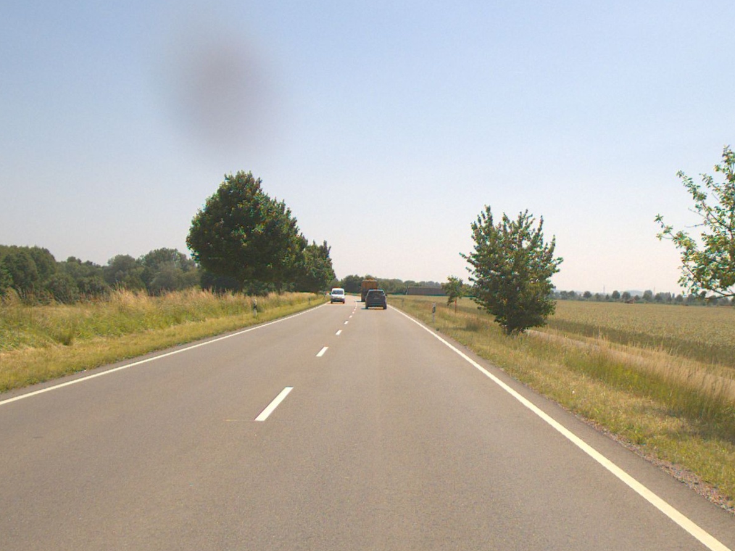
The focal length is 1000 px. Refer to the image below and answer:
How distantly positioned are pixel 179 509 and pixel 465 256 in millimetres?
38899

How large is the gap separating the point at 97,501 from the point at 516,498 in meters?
3.13

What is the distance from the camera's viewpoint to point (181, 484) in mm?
8041

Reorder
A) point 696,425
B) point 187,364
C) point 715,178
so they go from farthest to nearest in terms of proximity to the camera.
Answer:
point 187,364, point 715,178, point 696,425

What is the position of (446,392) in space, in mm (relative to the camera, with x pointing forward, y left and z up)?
(15469, -1228, -1746)

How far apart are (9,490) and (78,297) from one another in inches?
746

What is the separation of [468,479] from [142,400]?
23.3ft

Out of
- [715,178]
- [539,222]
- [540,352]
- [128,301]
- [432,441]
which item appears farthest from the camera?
[539,222]

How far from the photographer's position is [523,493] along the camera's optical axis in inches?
304

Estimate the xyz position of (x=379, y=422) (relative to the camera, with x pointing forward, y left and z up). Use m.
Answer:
(11.95, -0.15, -1.69)

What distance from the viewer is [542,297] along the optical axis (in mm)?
44323

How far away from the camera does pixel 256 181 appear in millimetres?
64575

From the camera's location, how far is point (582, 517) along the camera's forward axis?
689cm

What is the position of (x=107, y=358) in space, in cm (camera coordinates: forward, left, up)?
(2142, 555, -169)

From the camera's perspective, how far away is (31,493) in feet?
25.1

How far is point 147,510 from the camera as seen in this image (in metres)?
7.11

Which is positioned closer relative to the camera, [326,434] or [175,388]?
[326,434]

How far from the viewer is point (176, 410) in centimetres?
1310

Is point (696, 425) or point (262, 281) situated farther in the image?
point (262, 281)

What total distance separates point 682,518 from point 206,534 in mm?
3300

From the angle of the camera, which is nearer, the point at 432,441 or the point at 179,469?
the point at 179,469

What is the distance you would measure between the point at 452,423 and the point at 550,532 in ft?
17.6

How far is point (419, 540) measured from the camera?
640cm
